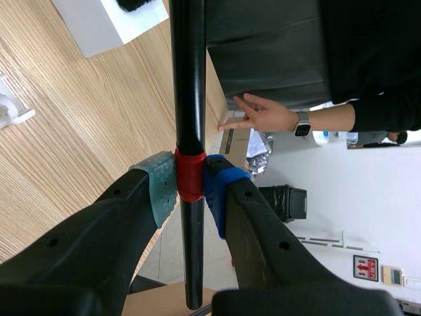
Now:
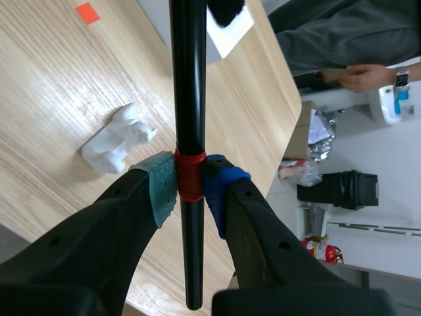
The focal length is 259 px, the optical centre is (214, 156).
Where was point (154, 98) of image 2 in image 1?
[42, 77]
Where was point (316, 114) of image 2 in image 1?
[256, 129]
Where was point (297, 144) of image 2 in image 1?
[235, 156]
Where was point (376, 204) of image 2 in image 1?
[304, 217]
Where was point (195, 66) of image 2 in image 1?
moved
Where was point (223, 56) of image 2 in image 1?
[124, 42]
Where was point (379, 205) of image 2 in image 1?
[307, 218]
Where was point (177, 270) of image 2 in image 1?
hidden
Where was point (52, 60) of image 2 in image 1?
out of view
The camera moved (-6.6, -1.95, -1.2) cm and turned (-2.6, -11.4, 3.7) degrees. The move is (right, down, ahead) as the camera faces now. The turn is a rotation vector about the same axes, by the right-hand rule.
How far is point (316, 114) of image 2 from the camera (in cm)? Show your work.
Match in image 1: (256, 129)
Lens distortion: small
With the camera's turn undone = (256, 129) rotated by (2.6, 11.4, -3.7) degrees = (309, 111)
Parallax in x = 309 − 316 = -7 px, too small to triangulate
Depth by eye ≈ 192.8 cm
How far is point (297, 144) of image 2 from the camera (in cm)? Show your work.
Match in image 1: (235, 156)
Lens distortion: small
With the camera's turn undone = (235, 156) rotated by (2.6, 11.4, -3.7) degrees = (288, 141)
Parallax in x = 288 − 297 = -9 px, too small to triangulate
Depth by eye ≈ 195.6 cm
